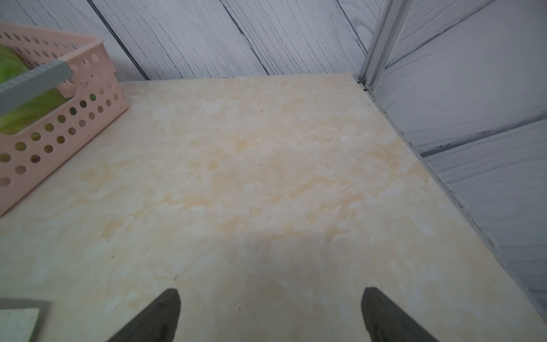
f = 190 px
- From pixel 391,202, how far is pixel 110,146, in cm? No need to be exact. Tell me briefly.
- It's about 33 cm.
- What's the spatial distance between pixel 361,200 and pixel 479,136, in cm? No need to be exact. Tell me briefly.
- Looks like 18 cm.
- What distance is pixel 479,136 from the camera at, in cm? No need to be exact. Tell me briefly.
- 24 cm from the camera.
- Find out if pixel 112,315 is farther than 9.6 cm from the camera
Return a boolean.
- true
- From the camera's point of view, is pixel 110,146 or pixel 281,35 farther away? Tell me briefly.
- Pixel 281,35, it's more distant.
- What's the range from the camera to pixel 414,317, in cm? No need to be exact. Tell me briefly.
- Estimated at 15 cm.
- Can you tell how far pixel 391,202 is from the camera, in cm? No need to be exact. Tell me briefly.
- Somewhere near 21 cm.
- If I'm looking through this camera, how far away is pixel 361,200, in cm? No need to be exact. Tell me briefly.
- The camera is 21 cm from pixel 361,200.
